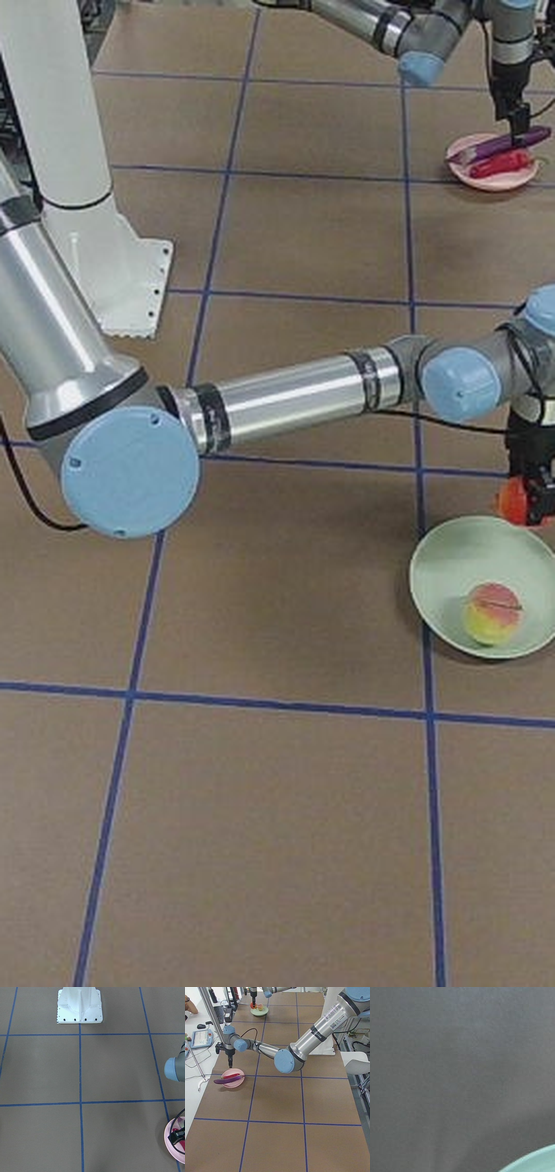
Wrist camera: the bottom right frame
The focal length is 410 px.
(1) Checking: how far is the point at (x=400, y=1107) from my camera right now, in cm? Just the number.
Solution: 29.0
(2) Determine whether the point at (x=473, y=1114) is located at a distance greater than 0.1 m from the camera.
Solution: Yep
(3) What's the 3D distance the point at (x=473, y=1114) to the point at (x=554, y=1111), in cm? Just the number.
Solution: 6.0
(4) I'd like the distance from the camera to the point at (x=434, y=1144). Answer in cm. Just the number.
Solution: 28.9
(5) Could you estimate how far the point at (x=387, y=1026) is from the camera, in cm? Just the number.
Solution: 29.6
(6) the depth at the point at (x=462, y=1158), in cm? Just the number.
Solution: 29.0
